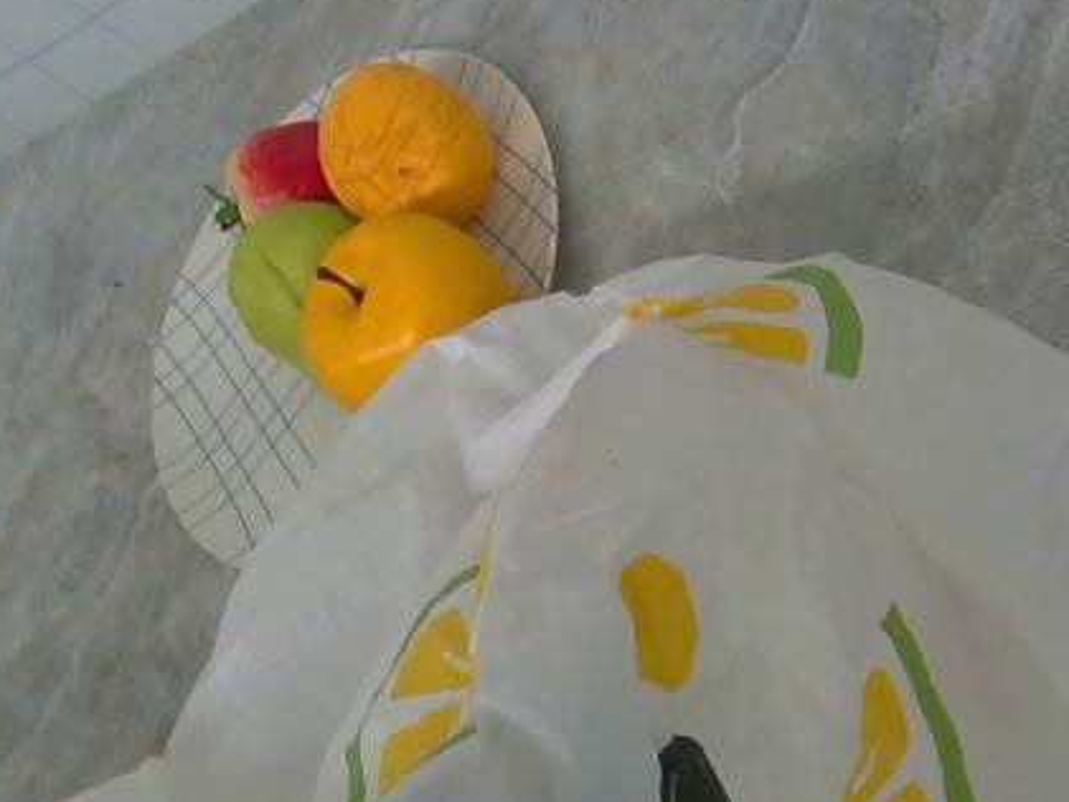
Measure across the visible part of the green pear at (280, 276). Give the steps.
Physical size ≈ 5.9 cm
Opposite edges: (261, 342), (301, 204)
Size in pixels = √((301 − 261)² + (342 − 204)²) = 144 px
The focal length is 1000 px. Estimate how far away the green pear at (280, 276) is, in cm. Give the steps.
Depth = focal length × physical size / size in pixels = 1000 × 5.9 / 144 = 41.0 cm
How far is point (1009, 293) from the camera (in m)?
0.301
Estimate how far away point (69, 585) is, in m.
0.522
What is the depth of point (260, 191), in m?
0.436
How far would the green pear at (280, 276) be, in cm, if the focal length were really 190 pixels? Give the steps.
Depth = focal length × physical size / size in pixels = 190 × 5.9 / 144 = 7.8 cm
